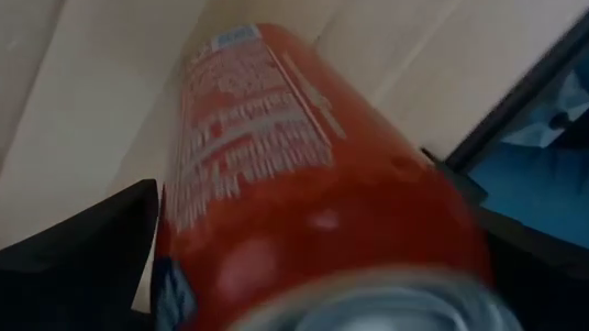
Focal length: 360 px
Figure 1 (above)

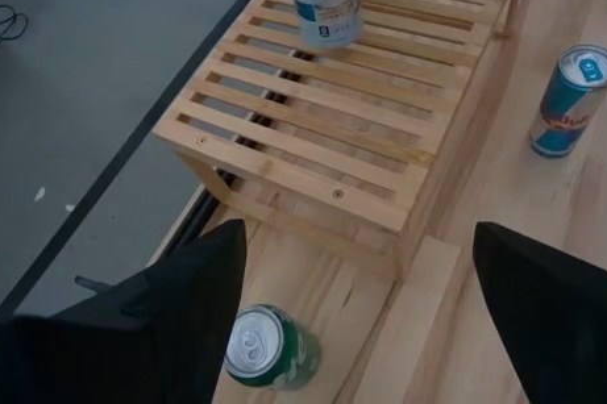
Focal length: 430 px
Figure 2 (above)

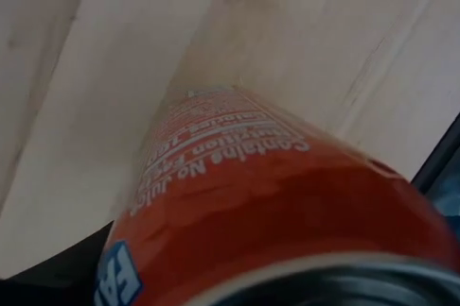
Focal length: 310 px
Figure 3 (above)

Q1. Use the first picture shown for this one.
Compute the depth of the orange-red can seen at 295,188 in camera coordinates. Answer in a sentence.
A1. The z-distance from the camera to the orange-red can seen at 295,188 is 56 millimetres.

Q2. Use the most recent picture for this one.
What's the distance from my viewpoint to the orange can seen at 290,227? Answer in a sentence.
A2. The distance between the lens and the orange can seen at 290,227 is 47 millimetres.

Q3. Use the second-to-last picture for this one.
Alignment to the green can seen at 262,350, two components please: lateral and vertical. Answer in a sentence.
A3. The lateral and vertical move bringing the gripper in line with the green can seen at 262,350 is 65 millimetres to the left and 191 millimetres down.

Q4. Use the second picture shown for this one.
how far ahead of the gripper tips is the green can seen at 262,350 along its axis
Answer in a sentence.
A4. The forward offset of the green can seen at 262,350 from the gripper's fingertips along the approach axis is 169 millimetres.

